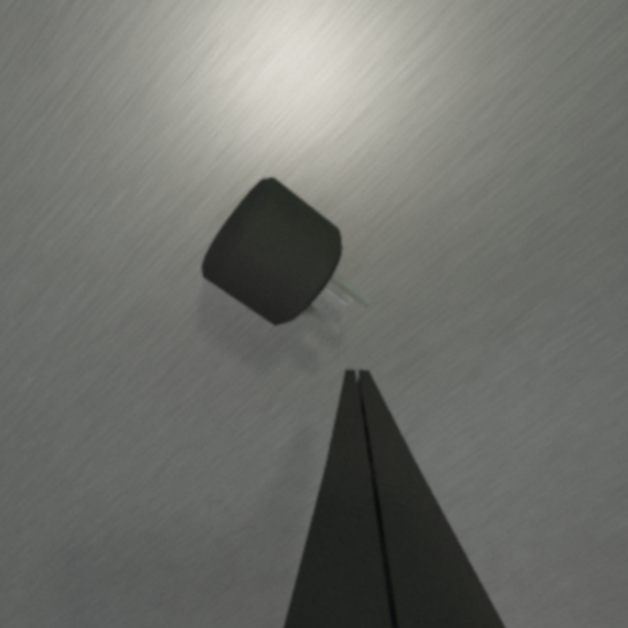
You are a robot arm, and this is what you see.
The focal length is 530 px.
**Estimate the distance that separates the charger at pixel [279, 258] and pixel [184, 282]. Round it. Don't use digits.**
Five centimetres.

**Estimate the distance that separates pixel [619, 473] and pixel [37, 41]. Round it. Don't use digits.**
Twenty-six centimetres.

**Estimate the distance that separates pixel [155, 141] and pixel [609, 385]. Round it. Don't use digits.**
Eighteen centimetres.

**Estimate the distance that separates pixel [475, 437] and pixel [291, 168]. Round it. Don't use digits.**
Thirteen centimetres.

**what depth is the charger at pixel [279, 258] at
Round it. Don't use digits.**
Thirteen centimetres.

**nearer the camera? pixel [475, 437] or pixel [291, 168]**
Pixel [291, 168].

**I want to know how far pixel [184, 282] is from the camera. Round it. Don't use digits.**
Seventeen centimetres.

